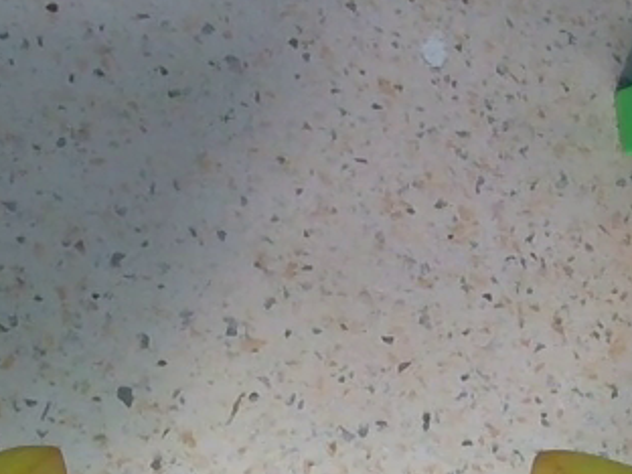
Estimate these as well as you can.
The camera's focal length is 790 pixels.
> What's the depth to point x=165, y=144? (Unit: cm)
17.6
> What's the depth to point x=323, y=223? (Unit: cm)
19.0
> What's the depth to point x=444, y=333? (Unit: cm)
19.9
> What's the depth to point x=549, y=268? (Unit: cm)
21.5
> What's the depth to point x=446, y=7? (Unit: cm)
21.2
> What's the depth to point x=624, y=262? (Unit: cm)
22.5
> Please determine how far apart point x=323, y=223 and point x=624, y=262 are. (Unit: cm)
9.3
> Find the distance between point x=227, y=355 and point x=446, y=7. (Unit: cm)
11.0
